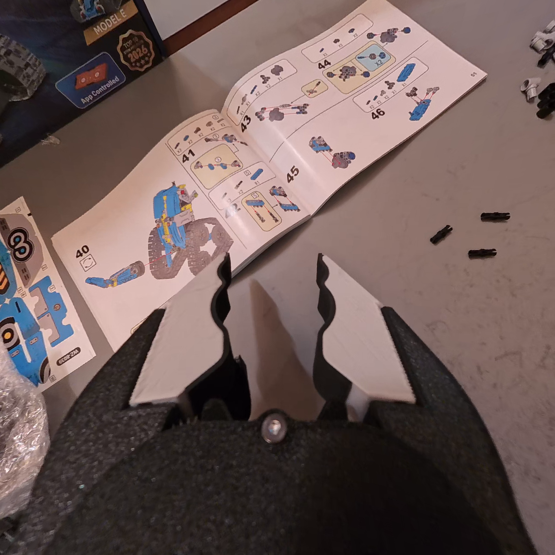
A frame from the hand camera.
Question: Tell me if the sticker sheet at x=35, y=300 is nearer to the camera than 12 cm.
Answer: No.

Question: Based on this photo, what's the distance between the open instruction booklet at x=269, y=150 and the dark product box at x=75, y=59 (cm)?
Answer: Roughly 17.3 cm.

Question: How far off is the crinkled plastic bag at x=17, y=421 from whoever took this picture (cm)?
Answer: Roughly 15.2 cm.

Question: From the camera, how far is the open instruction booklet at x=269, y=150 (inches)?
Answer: Roughly 7.4 in.

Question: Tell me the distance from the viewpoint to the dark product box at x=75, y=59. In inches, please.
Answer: Roughly 7.4 in.

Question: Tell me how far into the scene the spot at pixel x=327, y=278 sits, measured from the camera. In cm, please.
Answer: Roughly 11.2 cm.

